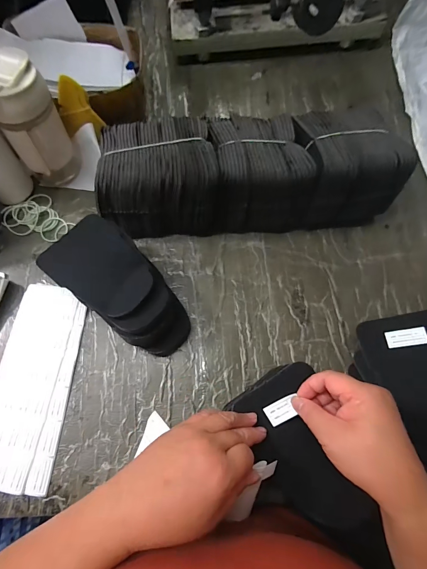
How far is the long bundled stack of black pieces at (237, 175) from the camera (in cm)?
43.4
